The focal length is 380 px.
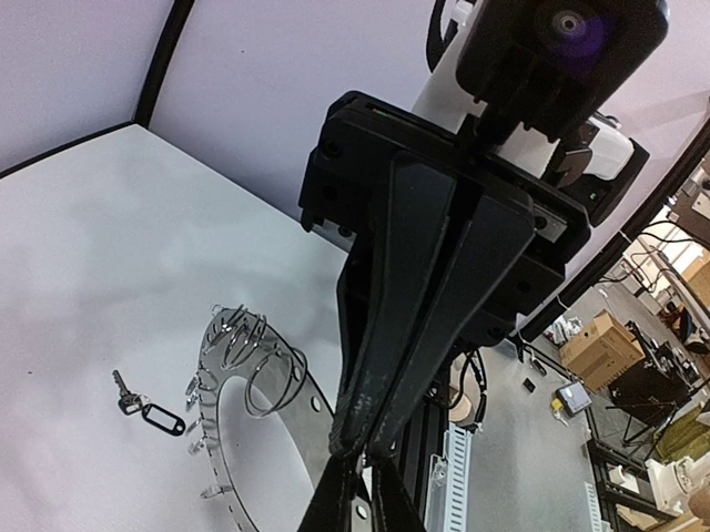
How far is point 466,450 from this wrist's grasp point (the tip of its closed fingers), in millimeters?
504

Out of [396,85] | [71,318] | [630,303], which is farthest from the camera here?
[630,303]

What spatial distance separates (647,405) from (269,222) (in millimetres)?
3655

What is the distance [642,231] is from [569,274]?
0.622 feet

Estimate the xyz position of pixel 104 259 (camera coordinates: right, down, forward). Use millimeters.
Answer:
(-321, -11, 434)

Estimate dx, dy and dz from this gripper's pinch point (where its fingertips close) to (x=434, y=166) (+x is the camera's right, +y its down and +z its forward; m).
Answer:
(0.022, -0.083, 0.012)

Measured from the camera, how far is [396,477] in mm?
77

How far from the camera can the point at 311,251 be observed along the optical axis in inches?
27.08

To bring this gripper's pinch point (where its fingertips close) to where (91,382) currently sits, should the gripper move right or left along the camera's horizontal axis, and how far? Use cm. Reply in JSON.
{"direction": "left", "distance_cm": 26.5}

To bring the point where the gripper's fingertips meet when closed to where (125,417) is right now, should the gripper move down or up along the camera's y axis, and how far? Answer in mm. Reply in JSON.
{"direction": "down", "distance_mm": 94}

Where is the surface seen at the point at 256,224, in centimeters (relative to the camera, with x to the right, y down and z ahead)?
(-16.2, -7.8, 66.2)

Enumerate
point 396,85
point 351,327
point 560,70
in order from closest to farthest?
point 560,70, point 351,327, point 396,85

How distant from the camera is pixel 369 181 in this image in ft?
0.396

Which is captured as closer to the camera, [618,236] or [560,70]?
[560,70]

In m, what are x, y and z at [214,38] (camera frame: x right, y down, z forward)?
(-0.263, -0.455, 0.628)

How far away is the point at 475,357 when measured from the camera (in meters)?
0.659

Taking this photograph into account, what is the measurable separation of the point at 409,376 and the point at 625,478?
36.88 inches

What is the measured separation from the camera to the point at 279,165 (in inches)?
28.99

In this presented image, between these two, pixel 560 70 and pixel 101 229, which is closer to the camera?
pixel 560 70

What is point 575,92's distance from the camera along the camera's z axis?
2.78 inches

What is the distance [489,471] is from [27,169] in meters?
0.873

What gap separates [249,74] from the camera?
2.153ft

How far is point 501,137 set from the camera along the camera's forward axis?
11.0 cm

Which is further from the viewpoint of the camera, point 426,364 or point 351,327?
point 351,327

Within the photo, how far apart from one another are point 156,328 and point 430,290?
1.334 feet

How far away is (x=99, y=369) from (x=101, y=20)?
54.8 cm

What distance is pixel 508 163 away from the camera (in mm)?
120
